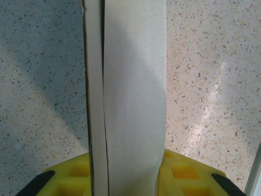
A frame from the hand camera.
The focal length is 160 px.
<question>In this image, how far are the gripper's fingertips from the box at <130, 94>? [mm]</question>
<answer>45</answer>
